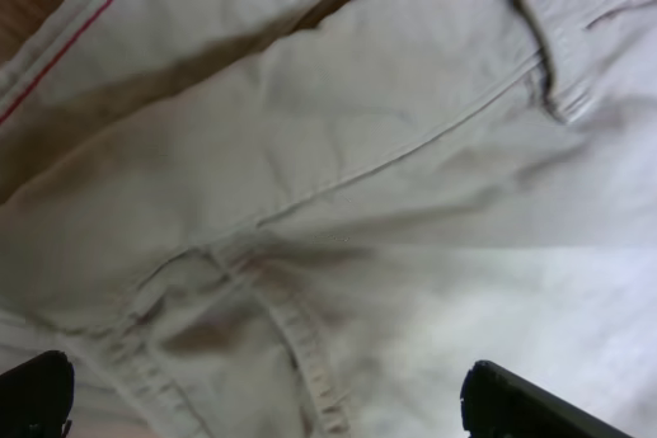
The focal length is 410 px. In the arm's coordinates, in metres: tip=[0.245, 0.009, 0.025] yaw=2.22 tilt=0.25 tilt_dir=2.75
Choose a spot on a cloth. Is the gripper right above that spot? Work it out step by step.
Cloth: pixel (299, 216)
Where the gripper would land: (245, 309)
Gap right in the picture ≈ 0.016 m
Gap up in the picture ≈ 0.028 m
Picture right, in the arm's axes = (cos(yaw), sin(yaw)) = (cos(2.22), sin(2.22)) = (-0.605, 0.797)
Picture up, in the arm's axes = (-sin(yaw), cos(yaw)) = (-0.797, -0.605)
Move = gap right · picture right + gap up · picture up = 0.016 · (-0.605, 0.797) + 0.028 · (-0.797, -0.605) = (-0.032, -0.004) m
Target = tip + move = (0.245, 0.009) + (-0.032, -0.004) = (0.213, 0.005) m
Length of the move = √((-0.032)² + (-0.004)²) = 0.032 m
Lined up (within 0.02 m)? 0.032 ≥ 0.02, so no
